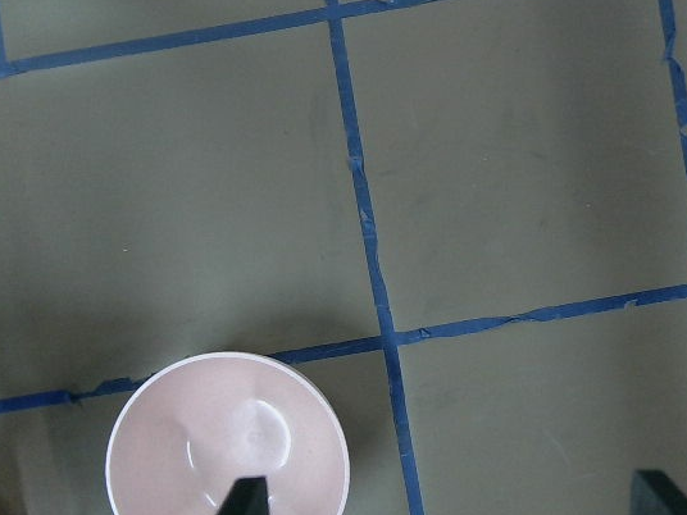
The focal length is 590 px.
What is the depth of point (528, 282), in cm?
42.9
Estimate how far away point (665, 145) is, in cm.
42.6
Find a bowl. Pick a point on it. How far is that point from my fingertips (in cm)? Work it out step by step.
Where the fingertips would meet: pixel (446, 491), depth ≈ 16.0 cm
Bowl: pixel (223, 416), depth ≈ 42.5 cm
Forward = object depth - fingertip depth = 42.5 - 16.0 = 26.5 cm
Right of the fingertips ≈ -14.2 cm
Down from the fingertips ≈ 4.6 cm
Straight-line distance = √(forward² + right² + down²) = √(26.5² + (-14.2)² + 4.6²) = 30.4 cm
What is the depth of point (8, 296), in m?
0.43
